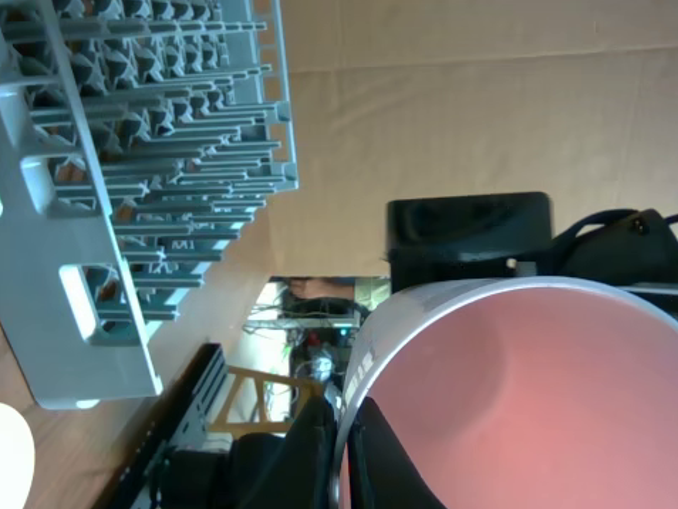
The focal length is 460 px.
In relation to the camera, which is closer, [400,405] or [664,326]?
[664,326]

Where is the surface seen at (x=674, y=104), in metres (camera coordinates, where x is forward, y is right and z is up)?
(0.792, 0.577, 0.258)

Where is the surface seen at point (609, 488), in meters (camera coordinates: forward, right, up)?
(0.102, 0.060, -0.052)

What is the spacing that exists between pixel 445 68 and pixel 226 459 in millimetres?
700

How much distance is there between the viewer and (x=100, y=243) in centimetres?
28.0

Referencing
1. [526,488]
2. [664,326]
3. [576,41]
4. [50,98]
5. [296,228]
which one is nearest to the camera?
[664,326]

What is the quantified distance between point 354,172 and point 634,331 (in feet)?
2.707

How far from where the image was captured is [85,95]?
0.387 metres

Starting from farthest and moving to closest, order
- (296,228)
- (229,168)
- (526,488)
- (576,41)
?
1. (296,228)
2. (576,41)
3. (229,168)
4. (526,488)

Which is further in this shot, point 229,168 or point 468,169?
point 468,169

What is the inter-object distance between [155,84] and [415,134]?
1.711 ft

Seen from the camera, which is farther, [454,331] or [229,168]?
[229,168]

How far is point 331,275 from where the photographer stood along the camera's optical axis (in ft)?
3.207

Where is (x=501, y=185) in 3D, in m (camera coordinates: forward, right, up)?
(0.875, 0.306, 0.130)

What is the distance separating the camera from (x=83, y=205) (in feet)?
0.912

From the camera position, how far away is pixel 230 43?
0.660m

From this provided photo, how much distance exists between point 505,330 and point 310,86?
798 mm

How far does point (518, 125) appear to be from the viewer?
832mm

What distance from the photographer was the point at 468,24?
776 millimetres

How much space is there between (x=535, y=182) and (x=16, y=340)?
0.831 m

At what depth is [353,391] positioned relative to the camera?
80 mm

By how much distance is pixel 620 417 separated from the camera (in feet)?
0.332

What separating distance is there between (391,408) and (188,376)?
508 millimetres
